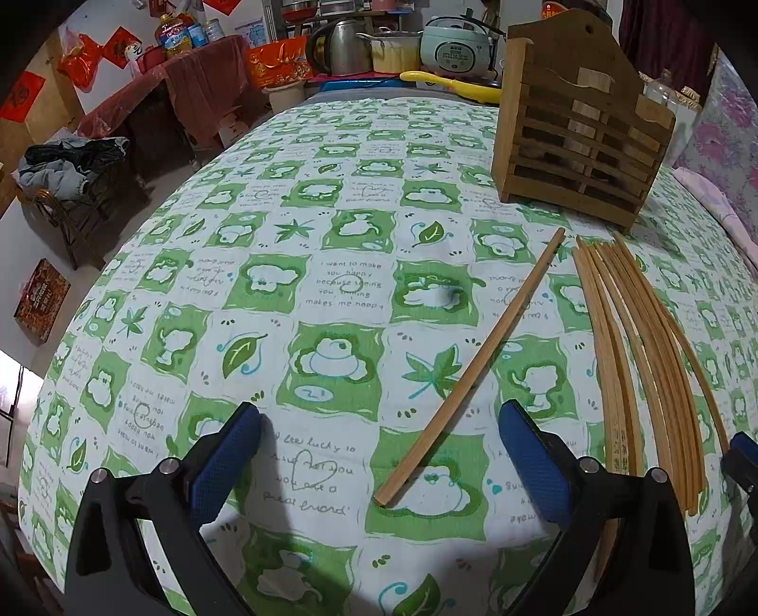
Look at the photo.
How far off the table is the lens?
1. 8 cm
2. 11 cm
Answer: 2
